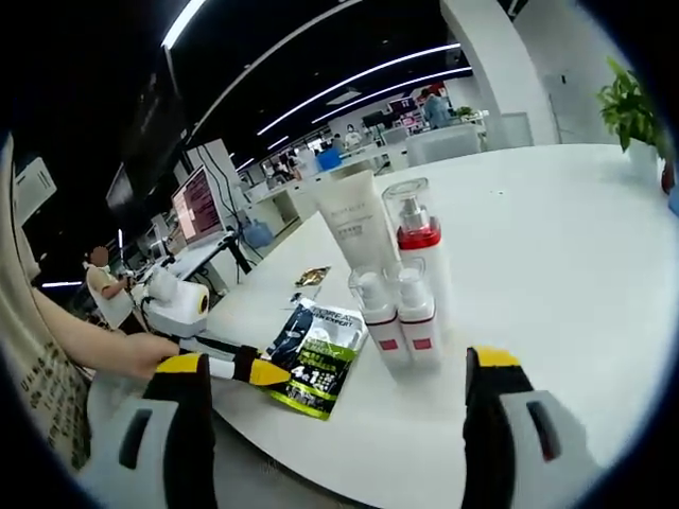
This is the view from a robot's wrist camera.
How far away from the viewer does the surface at column 427, row 279 sit?
Answer:
~5.8 inches
How far away from the viewer does the surface at column 151, row 288 sit?
Answer:
~7.3 inches
How far away from the viewer does the surface at column 367, row 157 sit?
Answer:
~95.7 inches
